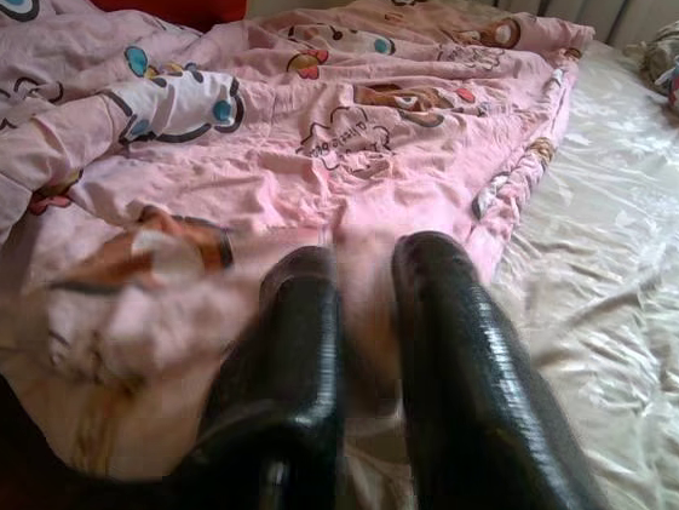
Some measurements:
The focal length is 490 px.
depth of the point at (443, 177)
27 inches
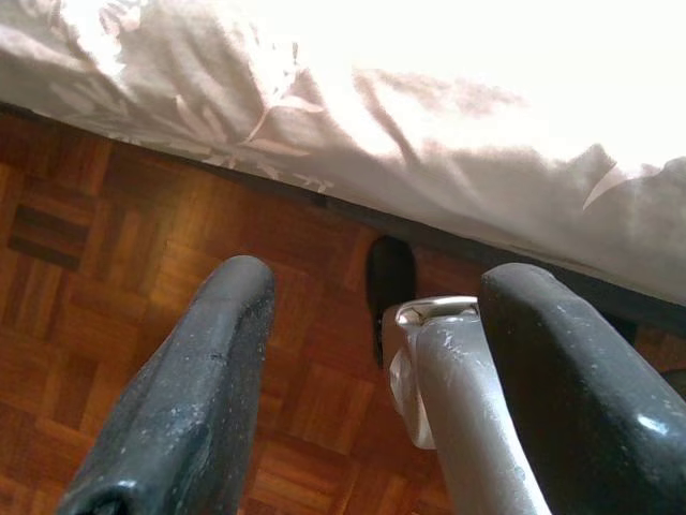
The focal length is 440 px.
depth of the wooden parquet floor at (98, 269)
29 inches
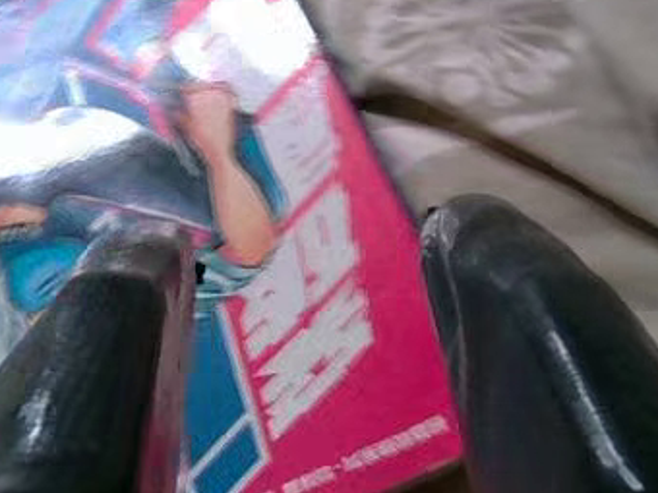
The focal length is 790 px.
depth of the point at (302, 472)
6 inches
